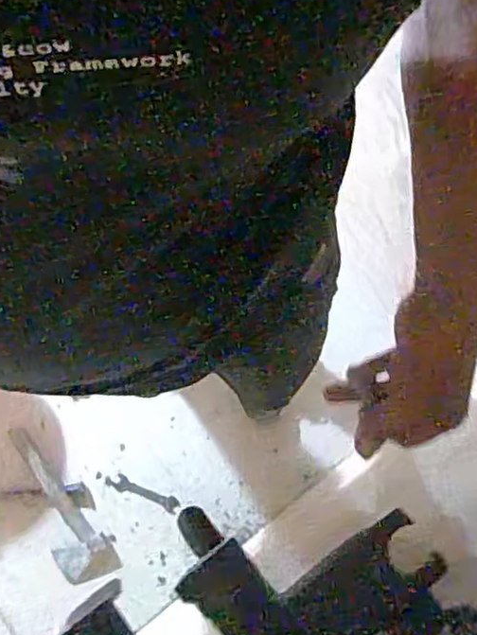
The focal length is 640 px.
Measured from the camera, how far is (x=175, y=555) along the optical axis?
1305mm

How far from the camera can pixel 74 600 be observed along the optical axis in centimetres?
128.6

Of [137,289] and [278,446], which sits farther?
[278,446]

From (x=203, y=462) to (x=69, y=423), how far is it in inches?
12.00

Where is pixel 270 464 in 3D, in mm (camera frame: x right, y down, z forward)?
(66, 306, 1334)

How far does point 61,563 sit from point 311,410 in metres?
0.598

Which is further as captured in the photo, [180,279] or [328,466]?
[328,466]

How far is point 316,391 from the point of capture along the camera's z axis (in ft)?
4.449

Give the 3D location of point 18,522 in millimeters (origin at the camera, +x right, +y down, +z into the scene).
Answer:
(-457, 427, 1334)

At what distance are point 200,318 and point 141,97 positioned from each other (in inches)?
5.81

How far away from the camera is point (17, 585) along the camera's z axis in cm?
128.7

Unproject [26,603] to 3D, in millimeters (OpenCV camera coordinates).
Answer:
(-422, 571, 1279)

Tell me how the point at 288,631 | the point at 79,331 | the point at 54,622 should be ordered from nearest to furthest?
the point at 288,631
the point at 79,331
the point at 54,622

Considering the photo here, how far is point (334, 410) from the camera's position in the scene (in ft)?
4.241

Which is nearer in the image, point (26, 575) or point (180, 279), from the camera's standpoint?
point (180, 279)

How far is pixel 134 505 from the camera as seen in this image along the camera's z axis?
4.401 feet

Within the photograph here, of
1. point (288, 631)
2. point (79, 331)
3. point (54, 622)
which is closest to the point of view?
point (288, 631)

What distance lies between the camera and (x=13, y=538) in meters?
1.320

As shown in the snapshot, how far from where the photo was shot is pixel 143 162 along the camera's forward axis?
41.0 cm

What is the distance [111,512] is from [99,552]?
80 mm

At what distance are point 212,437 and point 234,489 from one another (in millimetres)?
118

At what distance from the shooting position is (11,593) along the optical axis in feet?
4.202

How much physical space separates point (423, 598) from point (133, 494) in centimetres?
112.2
